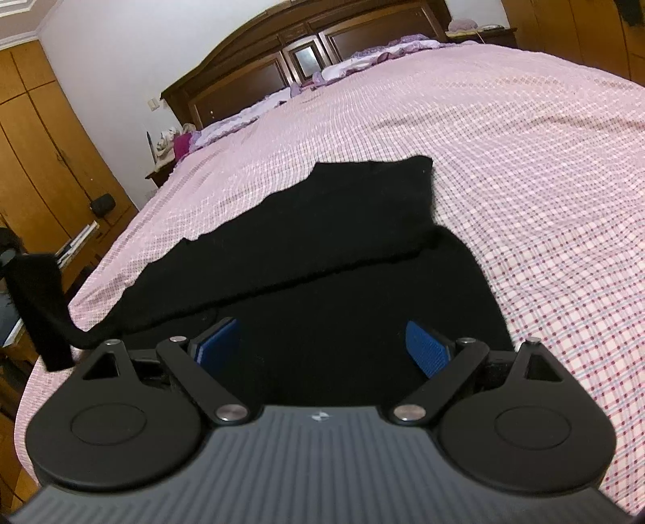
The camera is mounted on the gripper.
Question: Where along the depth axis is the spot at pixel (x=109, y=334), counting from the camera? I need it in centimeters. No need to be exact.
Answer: ~34 cm

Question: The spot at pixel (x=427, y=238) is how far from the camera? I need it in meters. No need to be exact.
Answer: ~0.24 m

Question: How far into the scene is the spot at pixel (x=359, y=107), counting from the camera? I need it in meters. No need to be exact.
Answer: ~0.71 m

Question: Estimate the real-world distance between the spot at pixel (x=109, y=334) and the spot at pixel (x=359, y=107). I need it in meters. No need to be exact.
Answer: ~0.74 m

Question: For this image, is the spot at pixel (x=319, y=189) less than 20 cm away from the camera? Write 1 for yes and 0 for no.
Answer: 0

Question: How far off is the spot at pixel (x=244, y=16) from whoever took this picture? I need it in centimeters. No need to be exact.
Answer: ~159 cm

